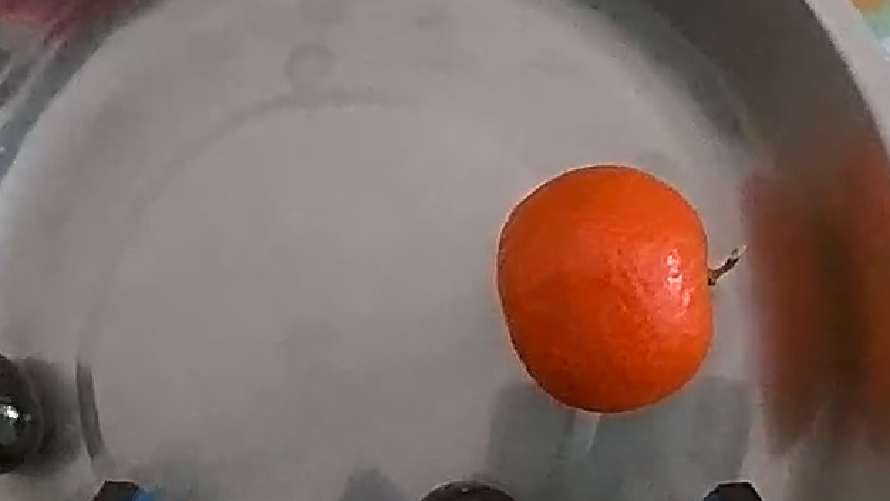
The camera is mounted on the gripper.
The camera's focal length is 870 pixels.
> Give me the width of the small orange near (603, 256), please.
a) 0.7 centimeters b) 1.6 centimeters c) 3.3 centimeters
c) 3.3 centimeters
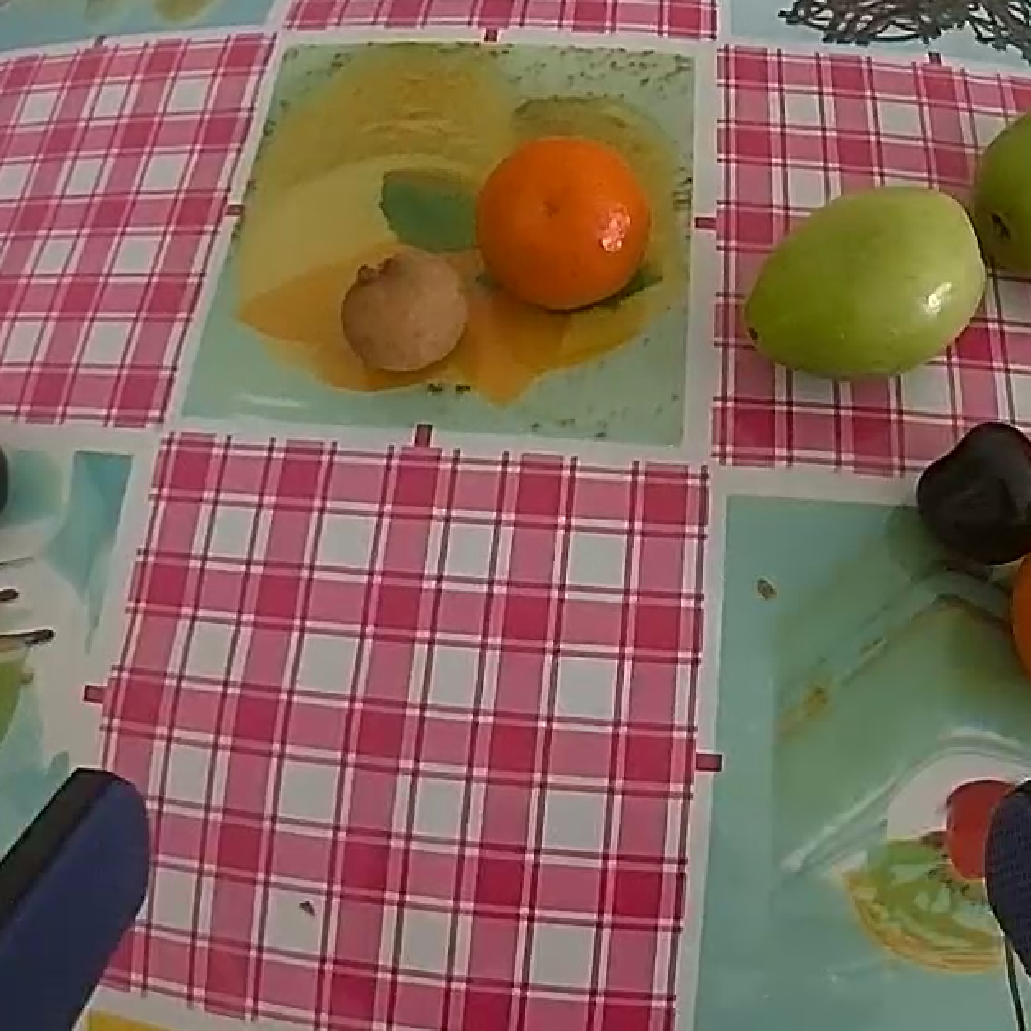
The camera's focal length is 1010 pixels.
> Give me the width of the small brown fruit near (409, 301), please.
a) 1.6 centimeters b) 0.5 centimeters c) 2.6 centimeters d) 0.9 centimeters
c) 2.6 centimeters
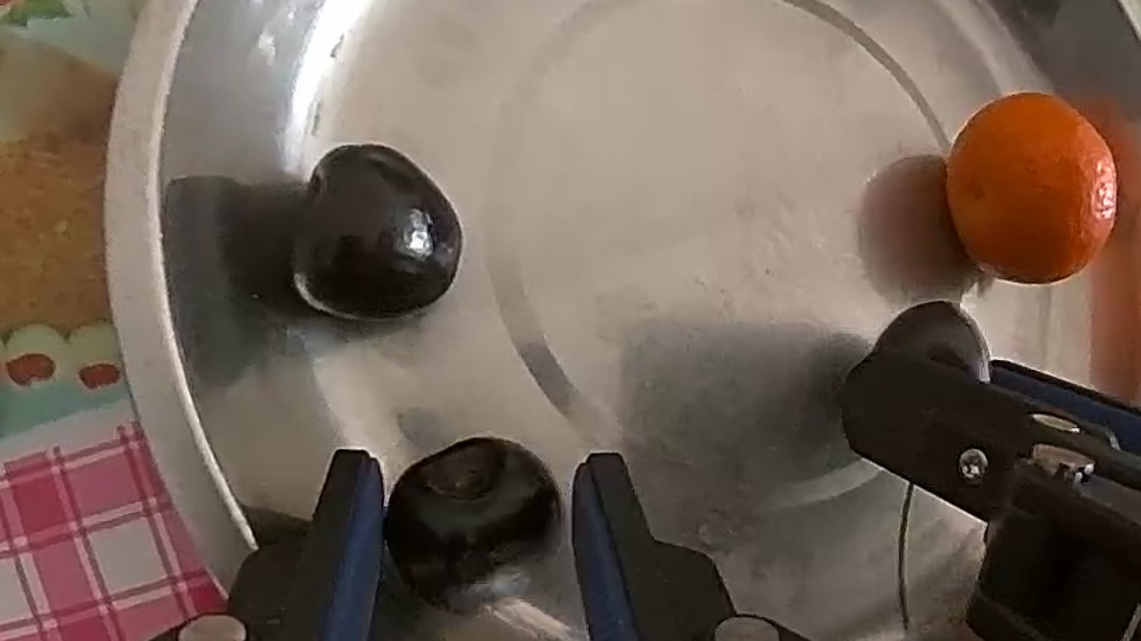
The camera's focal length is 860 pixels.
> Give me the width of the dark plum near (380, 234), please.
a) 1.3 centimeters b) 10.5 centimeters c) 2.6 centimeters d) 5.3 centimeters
c) 2.6 centimeters
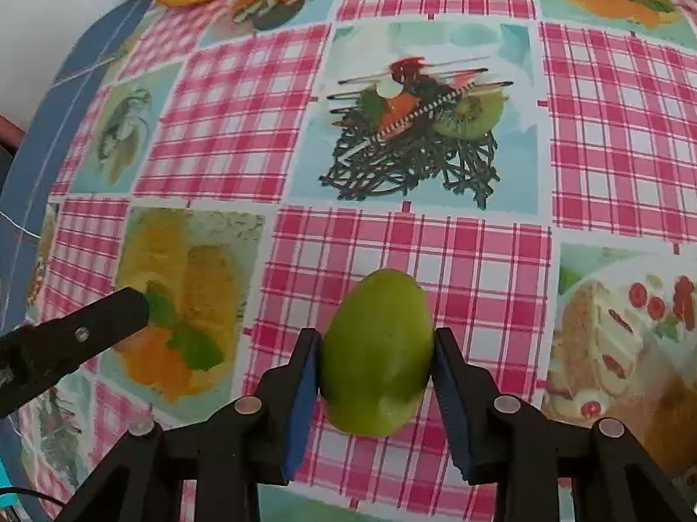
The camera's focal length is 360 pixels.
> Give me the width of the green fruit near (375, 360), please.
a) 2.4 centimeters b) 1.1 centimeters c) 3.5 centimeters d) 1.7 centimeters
c) 3.5 centimeters
